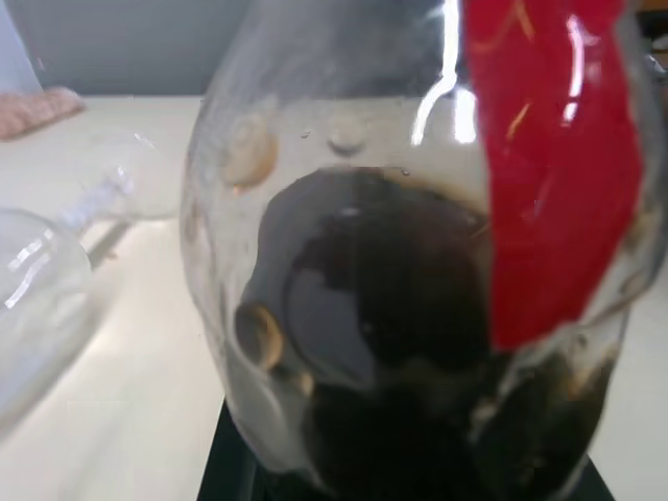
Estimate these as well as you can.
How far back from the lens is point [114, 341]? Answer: about 20.3 cm
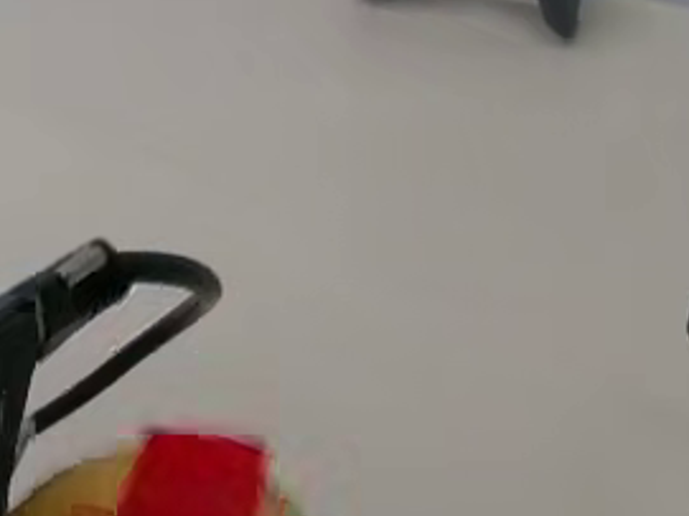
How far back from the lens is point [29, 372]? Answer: about 9.2 cm
